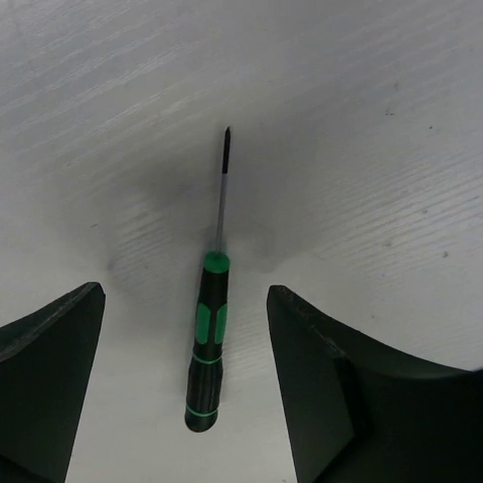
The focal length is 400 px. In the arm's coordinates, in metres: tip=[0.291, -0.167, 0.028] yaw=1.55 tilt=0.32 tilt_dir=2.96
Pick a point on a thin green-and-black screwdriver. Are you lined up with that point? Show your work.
Thin green-and-black screwdriver: at (206, 367)
Going straight down, the gripper lands at: (184, 276)
Error right in the image ≈ 0.009 m
Error up in the image ≈ -0.044 m
Image right, in the arm's axes = (cos(yaw), sin(yaw)) = (cos(1.55), sin(1.55)) = (0.021, 1.000)
Image up, in the arm's axes = (-sin(yaw), cos(yaw)) = (-1.000, 0.021)
Move = error right × image right + error up × image up = 0.009 × (0.021, 1.000) + (-0.044) × (-1.000, 0.021) = (0.044, 0.008) m
Target = tip + move = (0.291, -0.167) + (0.044, 0.008) = (0.335, -0.159) m
Length of the move = √(0.044² + 0.008²) = 0.045 m
Lined up (within 0.02 m)? 0.045 ≥ 0.02, so no
